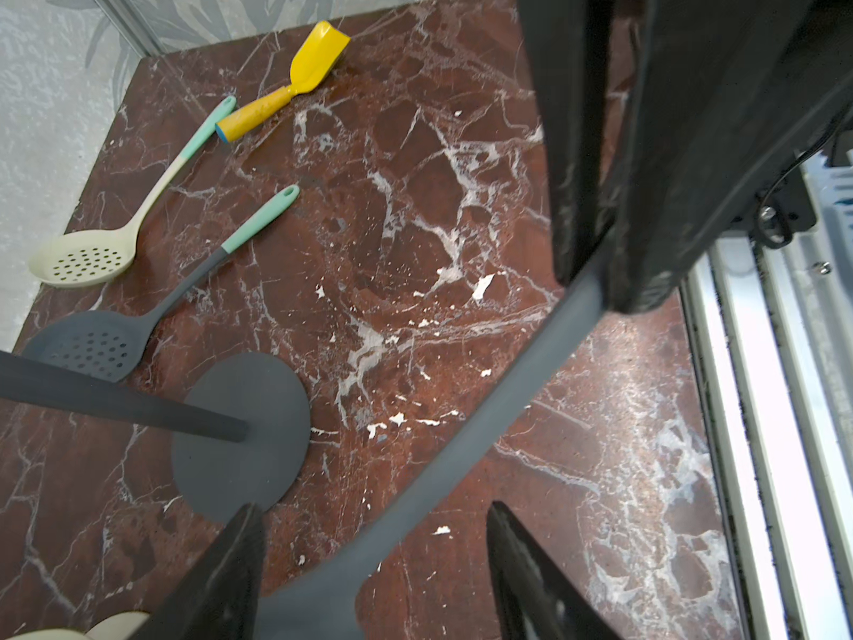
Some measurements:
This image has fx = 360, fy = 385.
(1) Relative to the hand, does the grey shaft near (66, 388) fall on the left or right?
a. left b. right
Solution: a.
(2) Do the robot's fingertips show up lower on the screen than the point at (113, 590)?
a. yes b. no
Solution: b.
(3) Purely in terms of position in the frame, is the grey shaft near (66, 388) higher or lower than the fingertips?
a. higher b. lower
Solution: a.
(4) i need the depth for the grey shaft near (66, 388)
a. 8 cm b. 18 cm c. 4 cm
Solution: b.
